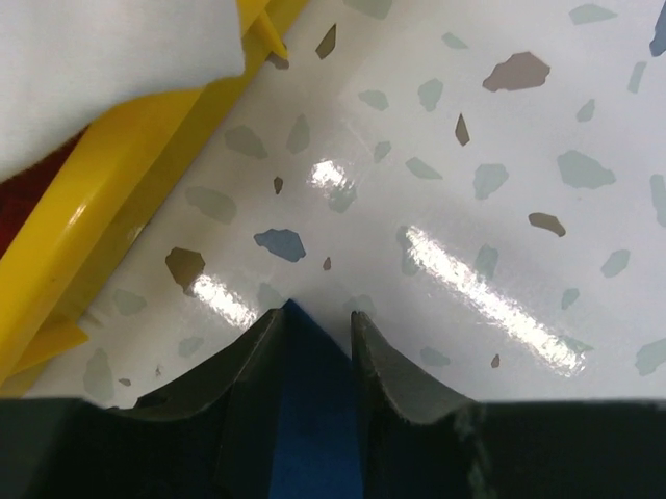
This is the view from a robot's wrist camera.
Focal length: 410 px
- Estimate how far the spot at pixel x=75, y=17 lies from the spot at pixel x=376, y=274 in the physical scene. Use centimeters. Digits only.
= 11.3
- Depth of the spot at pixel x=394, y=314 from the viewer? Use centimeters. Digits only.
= 15.2
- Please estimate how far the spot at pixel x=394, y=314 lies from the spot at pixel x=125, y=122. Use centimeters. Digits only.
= 10.6
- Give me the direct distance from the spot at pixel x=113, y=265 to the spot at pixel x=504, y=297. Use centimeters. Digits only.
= 14.7
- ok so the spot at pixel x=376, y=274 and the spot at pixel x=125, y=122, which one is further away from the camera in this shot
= spot at pixel x=376, y=274
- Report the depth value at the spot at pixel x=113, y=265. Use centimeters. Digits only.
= 15.3
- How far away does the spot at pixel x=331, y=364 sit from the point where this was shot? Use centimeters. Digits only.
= 15.5
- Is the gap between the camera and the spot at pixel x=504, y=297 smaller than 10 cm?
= no
